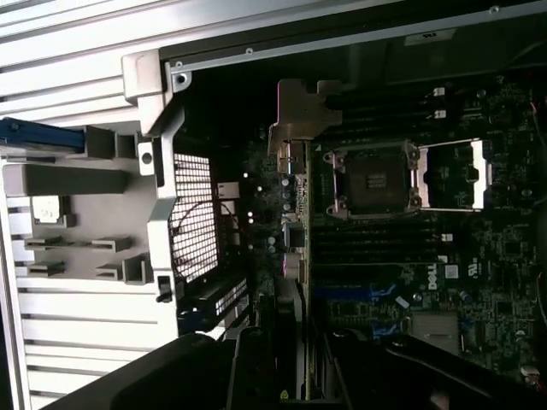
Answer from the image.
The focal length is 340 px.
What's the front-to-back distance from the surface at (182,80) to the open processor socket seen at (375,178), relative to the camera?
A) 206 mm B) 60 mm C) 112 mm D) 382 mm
C) 112 mm
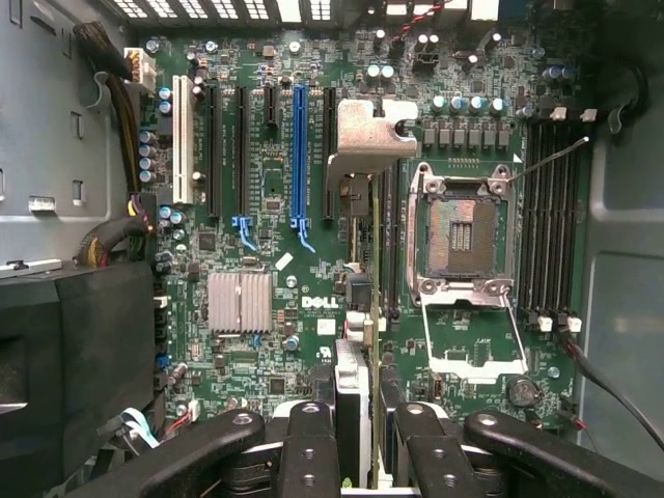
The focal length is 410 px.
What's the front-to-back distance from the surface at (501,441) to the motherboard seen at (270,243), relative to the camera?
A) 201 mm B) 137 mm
A) 201 mm
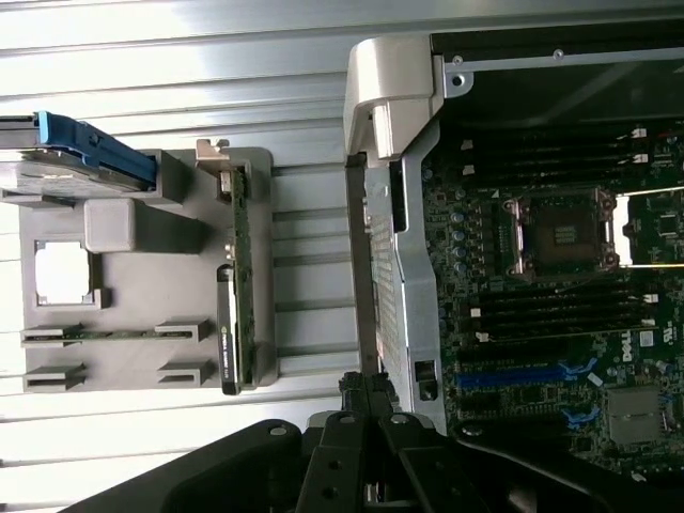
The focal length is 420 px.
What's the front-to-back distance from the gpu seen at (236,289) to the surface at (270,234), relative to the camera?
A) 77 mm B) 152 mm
A) 77 mm
